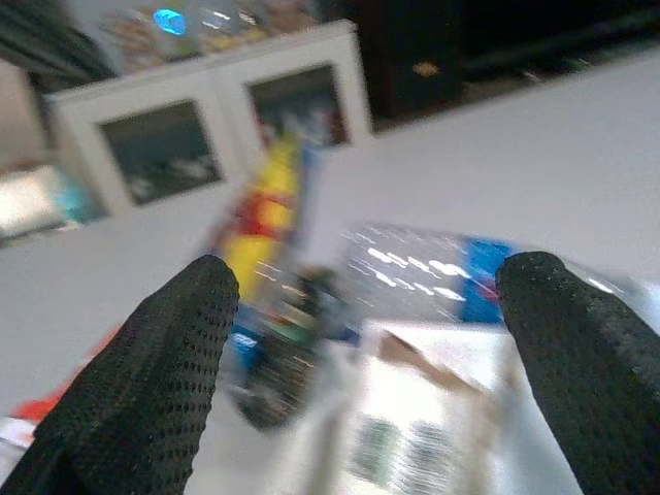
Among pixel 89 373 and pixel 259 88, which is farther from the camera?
pixel 259 88

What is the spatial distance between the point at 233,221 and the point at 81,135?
85.8cm

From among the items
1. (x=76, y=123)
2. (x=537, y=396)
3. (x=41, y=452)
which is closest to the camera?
(x=41, y=452)

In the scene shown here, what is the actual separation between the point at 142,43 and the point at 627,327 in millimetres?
1283

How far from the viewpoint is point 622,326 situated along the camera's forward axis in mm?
66

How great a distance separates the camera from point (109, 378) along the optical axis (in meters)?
0.06

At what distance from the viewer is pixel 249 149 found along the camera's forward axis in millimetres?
1010

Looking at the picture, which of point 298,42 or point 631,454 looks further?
point 298,42

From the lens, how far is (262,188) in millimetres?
240

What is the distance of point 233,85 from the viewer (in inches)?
37.20

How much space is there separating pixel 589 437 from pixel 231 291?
0.08 m

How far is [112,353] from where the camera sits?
0.07 m

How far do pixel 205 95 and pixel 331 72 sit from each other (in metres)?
0.30

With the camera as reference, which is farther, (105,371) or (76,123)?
(76,123)

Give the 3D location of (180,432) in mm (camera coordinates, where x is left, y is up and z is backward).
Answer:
(26, -30, -69)

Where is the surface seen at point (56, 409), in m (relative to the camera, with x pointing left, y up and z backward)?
(0.040, -0.022, -0.058)

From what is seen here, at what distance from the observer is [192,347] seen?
0.07 m

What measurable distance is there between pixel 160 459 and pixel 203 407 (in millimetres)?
16

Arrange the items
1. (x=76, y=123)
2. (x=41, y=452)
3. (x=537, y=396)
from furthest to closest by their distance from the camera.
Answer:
(x=76, y=123) → (x=537, y=396) → (x=41, y=452)

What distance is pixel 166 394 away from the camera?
0.07m

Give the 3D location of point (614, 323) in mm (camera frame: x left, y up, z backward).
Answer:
(-45, -11, -66)

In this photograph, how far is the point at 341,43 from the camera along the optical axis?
3.203ft

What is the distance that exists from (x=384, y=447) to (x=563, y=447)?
0.251 ft
